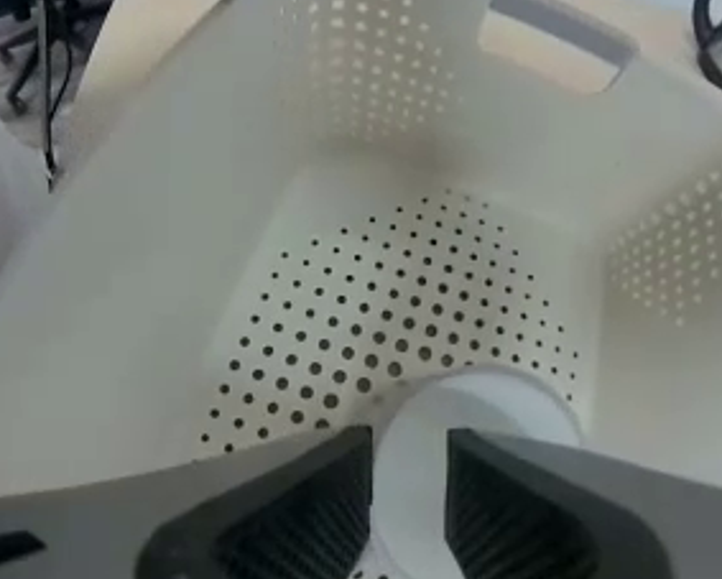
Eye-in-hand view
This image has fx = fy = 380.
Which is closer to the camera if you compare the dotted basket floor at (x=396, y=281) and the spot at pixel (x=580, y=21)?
the spot at pixel (x=580, y=21)
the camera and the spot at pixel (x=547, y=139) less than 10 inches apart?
yes
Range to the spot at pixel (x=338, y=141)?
about 10.3 inches
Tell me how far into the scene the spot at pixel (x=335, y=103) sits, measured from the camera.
about 9.2 inches
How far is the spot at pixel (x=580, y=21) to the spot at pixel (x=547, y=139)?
about 3.0 inches
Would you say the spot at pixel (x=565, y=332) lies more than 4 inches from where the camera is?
yes
